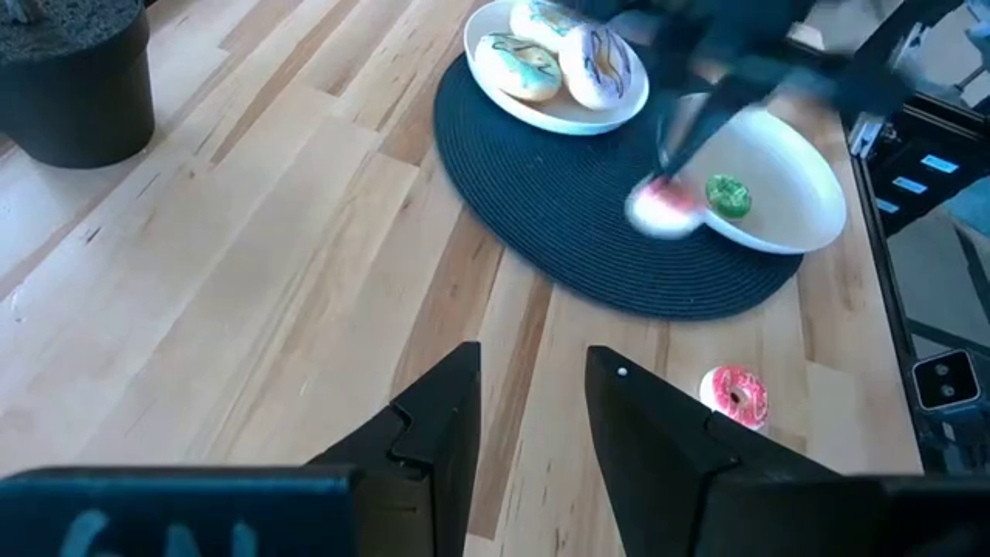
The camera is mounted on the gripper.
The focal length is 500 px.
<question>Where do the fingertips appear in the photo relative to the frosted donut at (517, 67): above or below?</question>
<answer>Below</answer>
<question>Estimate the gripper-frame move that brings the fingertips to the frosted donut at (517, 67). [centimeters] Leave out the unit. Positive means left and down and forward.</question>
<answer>[-0.6, -8.5, 40.0]</answer>
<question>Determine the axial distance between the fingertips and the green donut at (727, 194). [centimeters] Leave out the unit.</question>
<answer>37.9</answer>
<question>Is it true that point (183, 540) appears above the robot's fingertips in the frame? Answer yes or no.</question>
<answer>No</answer>
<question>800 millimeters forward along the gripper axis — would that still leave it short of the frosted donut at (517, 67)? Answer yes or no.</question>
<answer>No</answer>
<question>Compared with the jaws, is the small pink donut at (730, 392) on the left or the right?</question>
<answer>right</answer>
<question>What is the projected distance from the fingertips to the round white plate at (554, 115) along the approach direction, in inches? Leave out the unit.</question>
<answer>16.0</answer>
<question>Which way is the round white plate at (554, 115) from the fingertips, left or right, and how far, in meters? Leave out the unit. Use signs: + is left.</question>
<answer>-0.042</answer>
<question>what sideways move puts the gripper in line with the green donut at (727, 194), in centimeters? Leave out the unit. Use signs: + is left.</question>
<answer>-20.6</answer>
